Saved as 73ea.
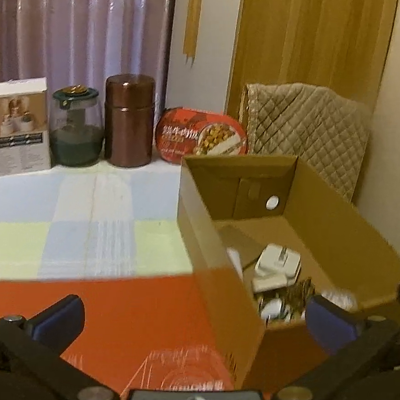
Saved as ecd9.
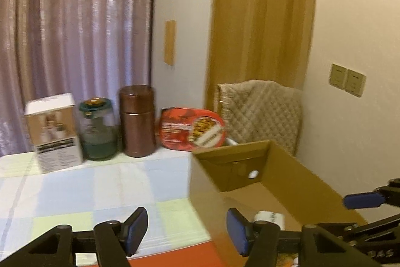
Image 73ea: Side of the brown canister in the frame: left.
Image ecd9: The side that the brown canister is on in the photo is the left.
